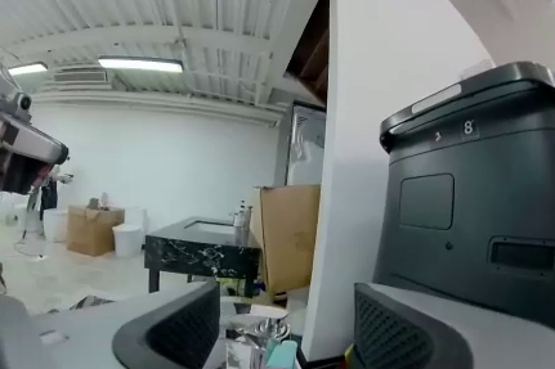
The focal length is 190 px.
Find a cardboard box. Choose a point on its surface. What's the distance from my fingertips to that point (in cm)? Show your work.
Where the fingertips would meet: pixel (275, 275), depth ≈ 10.7 cm
Cardboard box: pixel (283, 214), depth ≈ 79.9 cm
Forward = object depth - fingertip depth = 79.9 - 10.7 = 69.2 cm
Right of the fingertips ≈ -0.8 cm
Down from the fingertips ≈ 7.3 cm
Straight-line distance = √(forward² + right² + down²) = √(69.2² + (-0.8)² + 7.3²) = 69.6 cm
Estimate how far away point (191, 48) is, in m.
1.95
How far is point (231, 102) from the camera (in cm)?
345.7
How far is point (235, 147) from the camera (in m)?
3.37
